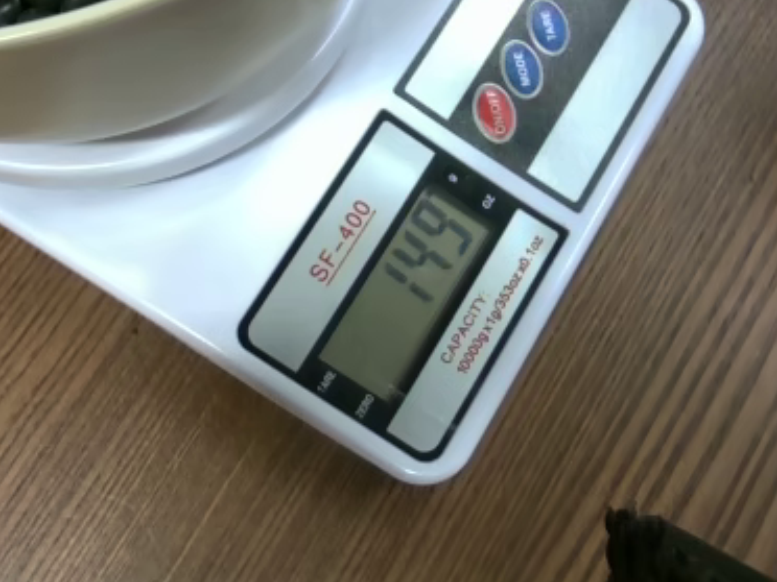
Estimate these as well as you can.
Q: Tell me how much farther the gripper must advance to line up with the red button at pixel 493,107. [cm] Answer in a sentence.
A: Projected onto the approach axis, the distance from the fingertips to the red button at pixel 493,107 comes to 10.5 centimeters.
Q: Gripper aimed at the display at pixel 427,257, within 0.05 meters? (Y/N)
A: Y
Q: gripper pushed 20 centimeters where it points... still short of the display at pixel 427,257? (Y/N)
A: N
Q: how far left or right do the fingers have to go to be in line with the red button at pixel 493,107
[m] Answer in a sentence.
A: The left/right gap between the gripper fingers and the red button at pixel 493,107 measures 0.048 meters right.
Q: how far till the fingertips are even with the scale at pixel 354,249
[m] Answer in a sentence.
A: Along the gripper's pointing direction, the scale at pixel 354,249 lies ahead of the fingertips by 0.081 meters.
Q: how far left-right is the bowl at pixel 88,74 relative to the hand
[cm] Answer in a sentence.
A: Lining my fingers up with the bowl at pixel 88,74 takes a sideways move of 3.0 centimeters left.
